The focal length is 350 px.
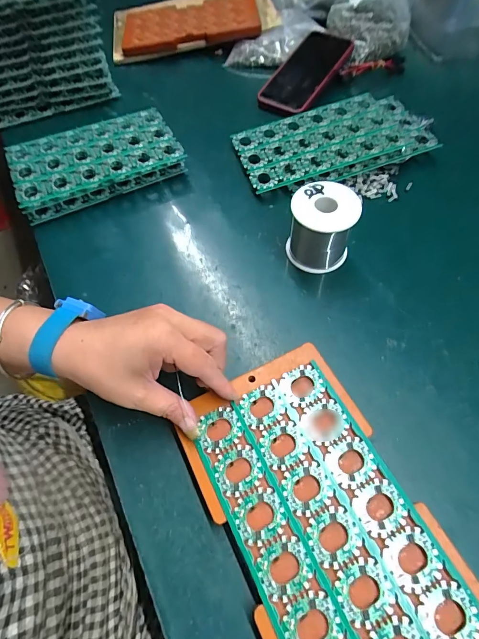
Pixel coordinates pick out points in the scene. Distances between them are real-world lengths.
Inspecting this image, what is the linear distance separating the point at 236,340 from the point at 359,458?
147 millimetres

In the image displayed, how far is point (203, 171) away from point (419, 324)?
325 millimetres

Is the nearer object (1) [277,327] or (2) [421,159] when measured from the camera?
(1) [277,327]

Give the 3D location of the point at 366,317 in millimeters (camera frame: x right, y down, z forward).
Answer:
(127, -2, 355)

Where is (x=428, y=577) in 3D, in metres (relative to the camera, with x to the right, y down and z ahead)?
(0.123, 0.167, 0.230)

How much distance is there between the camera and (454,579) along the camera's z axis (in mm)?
229

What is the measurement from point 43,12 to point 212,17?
11.35 inches

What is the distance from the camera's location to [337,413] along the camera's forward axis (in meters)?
0.285

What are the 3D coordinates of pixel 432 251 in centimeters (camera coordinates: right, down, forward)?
(21.2, -7.4, 38.8)

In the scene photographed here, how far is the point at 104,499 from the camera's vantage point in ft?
1.082

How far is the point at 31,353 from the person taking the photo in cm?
25.6

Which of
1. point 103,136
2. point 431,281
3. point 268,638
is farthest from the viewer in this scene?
point 103,136

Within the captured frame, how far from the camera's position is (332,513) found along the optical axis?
25.0 cm

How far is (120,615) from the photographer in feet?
0.948

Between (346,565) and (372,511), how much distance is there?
0.128ft

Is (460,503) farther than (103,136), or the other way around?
(103,136)

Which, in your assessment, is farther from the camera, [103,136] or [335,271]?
[103,136]

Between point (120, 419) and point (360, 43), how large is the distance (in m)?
0.663

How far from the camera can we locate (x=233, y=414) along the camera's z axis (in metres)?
0.288

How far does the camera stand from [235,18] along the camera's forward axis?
622mm

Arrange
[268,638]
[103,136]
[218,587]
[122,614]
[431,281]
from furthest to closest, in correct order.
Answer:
[103,136], [431,281], [122,614], [218,587], [268,638]

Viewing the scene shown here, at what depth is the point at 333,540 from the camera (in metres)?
0.242

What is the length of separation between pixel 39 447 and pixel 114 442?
0.092m
